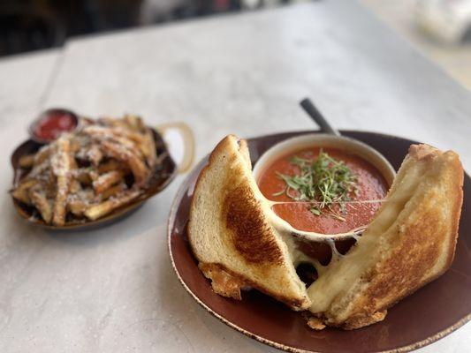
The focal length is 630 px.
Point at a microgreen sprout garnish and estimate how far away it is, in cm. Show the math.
Pixel: (321, 184)
Opposite edges: (277, 173), (355, 194)
Apparent size = √((355 - 277)² + (194 - 173)²) = 81 px
True size ≈ 6.4 cm
Depth = focal length · true size / apparent size = 630 · 6.4 / 81 = 49.8 cm
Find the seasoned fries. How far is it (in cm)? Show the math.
Pixel: (89, 170)
Opposite edges: (18, 200), (153, 140)
Apparent size = √((153 - 18)² + (200 - 140)²) = 148 px
True size ≈ 13.1 cm
Depth = focal length · true size / apparent size = 630 · 13.1 / 148 = 55.8 cm
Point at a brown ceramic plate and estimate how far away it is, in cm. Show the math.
Pixel: (116, 214)
Opposite edges: (11, 199), (170, 181)
Apparent size = √((170 - 11)² + (199 - 181)²) = 160 px
True size ≈ 14.4 cm
Depth = focal length · true size / apparent size = 630 · 14.4 / 160 = 56.7 cm
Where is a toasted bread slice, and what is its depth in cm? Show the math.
Pixel: (396, 244)
Opposite edges: (334, 325), (458, 157)
Apparent size = √((458 - 334)² + (325 - 157)²) = 209 px
True size ≈ 14.2 cm
Depth = focal length · true size / apparent size = 630 · 14.2 / 209 = 42.8 cm
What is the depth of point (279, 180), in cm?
51.4
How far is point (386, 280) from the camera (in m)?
0.428
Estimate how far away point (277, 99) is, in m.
0.734
